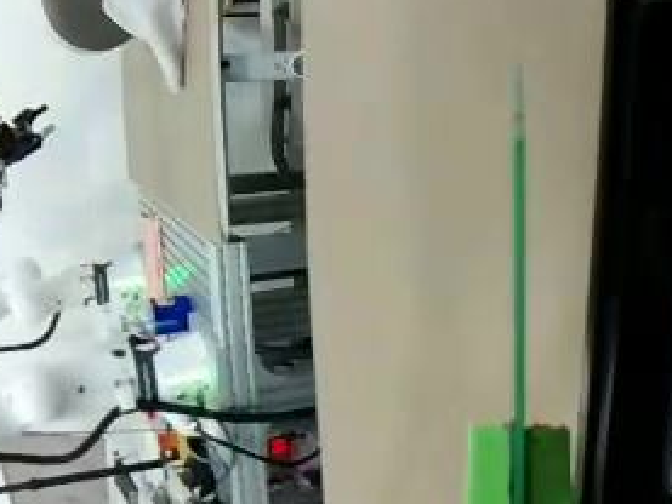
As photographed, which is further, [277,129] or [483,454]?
[277,129]

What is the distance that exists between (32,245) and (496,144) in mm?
2778

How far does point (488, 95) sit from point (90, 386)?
1.37 meters

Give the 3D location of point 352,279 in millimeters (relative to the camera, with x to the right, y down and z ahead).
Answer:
(10, 17, 516)

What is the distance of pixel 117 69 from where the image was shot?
9.725 feet

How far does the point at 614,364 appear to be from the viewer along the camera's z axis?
0.820 feet

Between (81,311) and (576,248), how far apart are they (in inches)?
89.09

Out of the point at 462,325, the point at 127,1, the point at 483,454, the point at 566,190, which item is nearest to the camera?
the point at 483,454

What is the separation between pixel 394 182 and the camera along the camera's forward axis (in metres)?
0.45

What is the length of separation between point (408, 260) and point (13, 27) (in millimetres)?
2756

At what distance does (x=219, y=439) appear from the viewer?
1594mm

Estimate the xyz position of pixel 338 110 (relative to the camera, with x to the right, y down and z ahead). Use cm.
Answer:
(0.0, -8.4, 51.1)

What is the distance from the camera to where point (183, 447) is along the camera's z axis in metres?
1.83

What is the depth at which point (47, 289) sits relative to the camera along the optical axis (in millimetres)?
2345

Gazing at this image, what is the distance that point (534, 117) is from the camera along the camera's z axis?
12.62 inches

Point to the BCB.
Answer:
[520,267]

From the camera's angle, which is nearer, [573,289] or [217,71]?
[573,289]

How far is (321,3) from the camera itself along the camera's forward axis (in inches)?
20.41
